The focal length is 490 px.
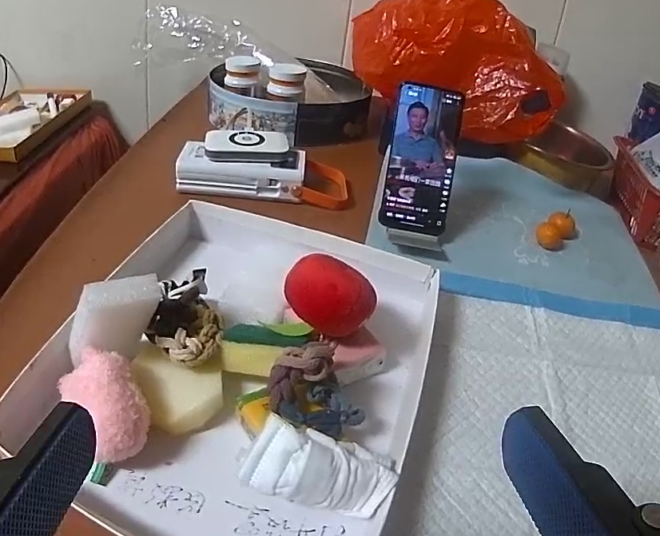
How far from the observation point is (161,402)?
30.4 cm

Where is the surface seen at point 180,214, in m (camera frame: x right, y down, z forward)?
(-0.143, -0.052, 0.456)

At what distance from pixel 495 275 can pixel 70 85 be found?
0.934 meters

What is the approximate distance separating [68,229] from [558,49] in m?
0.820

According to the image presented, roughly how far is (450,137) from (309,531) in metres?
0.411

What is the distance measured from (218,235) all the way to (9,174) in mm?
475

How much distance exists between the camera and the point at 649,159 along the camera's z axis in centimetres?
63.9

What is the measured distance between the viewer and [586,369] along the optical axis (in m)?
0.419

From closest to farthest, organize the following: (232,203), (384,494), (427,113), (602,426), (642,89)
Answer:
1. (384,494)
2. (602,426)
3. (427,113)
4. (232,203)
5. (642,89)

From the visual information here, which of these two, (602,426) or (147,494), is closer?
(147,494)

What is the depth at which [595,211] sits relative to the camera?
68.3 centimetres

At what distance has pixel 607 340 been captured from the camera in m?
0.457

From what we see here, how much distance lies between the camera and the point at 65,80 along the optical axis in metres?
0.907

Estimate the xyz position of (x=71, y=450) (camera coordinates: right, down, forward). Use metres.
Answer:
(-0.056, 0.040, 0.091)

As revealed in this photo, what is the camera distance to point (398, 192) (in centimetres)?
52.3

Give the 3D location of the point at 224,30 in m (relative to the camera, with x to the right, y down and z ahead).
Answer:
(-0.172, -0.399, 0.744)

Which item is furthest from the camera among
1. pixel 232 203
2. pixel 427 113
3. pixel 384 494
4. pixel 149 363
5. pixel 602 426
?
pixel 232 203

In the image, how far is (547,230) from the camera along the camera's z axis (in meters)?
0.566

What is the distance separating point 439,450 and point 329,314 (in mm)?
129

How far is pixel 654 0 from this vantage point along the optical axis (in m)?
0.701

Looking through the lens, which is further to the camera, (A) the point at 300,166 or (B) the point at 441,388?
(A) the point at 300,166

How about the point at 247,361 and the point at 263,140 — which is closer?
the point at 247,361

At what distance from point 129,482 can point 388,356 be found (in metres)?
0.225
